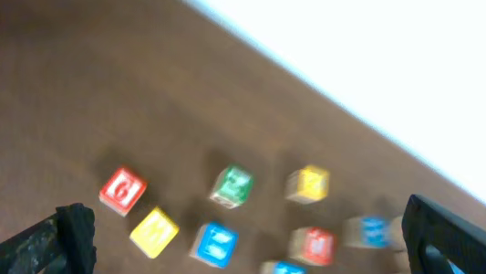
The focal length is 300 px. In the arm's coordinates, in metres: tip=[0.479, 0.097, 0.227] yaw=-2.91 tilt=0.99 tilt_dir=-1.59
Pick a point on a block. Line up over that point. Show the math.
Block: pixel (152, 235)
Where the gripper would land: (159, 251)
Error right in the picture ≈ -0.007 m
Error up in the picture ≈ 0.013 m
Picture right, in the arm's axes = (cos(yaw), sin(yaw)) = (cos(-2.91), sin(-2.91)) = (-0.973, -0.230)
Picture up, in the arm's axes = (-sin(yaw), cos(yaw)) = (0.230, -0.973)
Move = error right · picture right + error up · picture up = -0.007 · (-0.973, -0.230) + 0.013 · (0.230, -0.973) = (0.010, -0.011) m
Target = tip + move = (0.479, 0.097) + (0.010, -0.011) = (0.489, 0.086) m
Distance to move = √(0.010² + (-0.011)²) = 0.015 m
Already lined up (within 0.02 m)? 0.015 < 0.02, so yes
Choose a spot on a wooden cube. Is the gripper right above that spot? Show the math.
Wooden cube: pixel (313, 239)
Where the gripper would land: (159, 251)
Error right in the picture ≈ 0.161 m
Error up in the picture ≈ 0.015 m
Picture right, in the arm's axes = (cos(yaw), sin(yaw)) = (cos(-2.91), sin(-2.91)) = (-0.973, -0.230)
Picture up, in the arm's axes = (-sin(yaw), cos(yaw)) = (0.230, -0.973)
Move = error right · picture right + error up · picture up = 0.161 · (-0.973, -0.230) + 0.015 · (0.230, -0.973) = (-0.153, -0.052) m
Target = tip + move = (0.479, 0.097) + (-0.153, -0.052) = (0.326, 0.045) m
Distance to move = √((-0.153)² + (-0.052)²) = 0.162 m
Lined up (within 0.02 m)? 0.162 ≥ 0.02, so no
